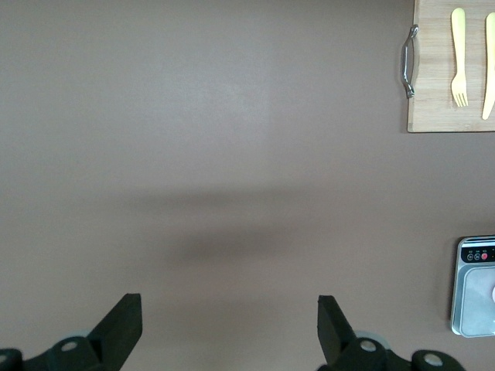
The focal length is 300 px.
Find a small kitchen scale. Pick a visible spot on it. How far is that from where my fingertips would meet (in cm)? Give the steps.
Where the fingertips would meet: at (231, 302), depth ≈ 16.4 cm
Small kitchen scale: at (473, 299), depth ≈ 56.7 cm
Forward = object depth - fingertip depth = 56.7 - 16.4 = 40.3 cm
Right of the fingertips ≈ 43.7 cm
Down from the fingertips ≈ 14.9 cm
Straight-line distance = sqrt(forward^2 + right^2 + down^2) = sqrt(40.3^2 + 43.7^2 + 14.9^2) = 61.3 cm
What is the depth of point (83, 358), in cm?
9.7
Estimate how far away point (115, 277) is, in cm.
52.1
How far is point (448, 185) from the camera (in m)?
0.556
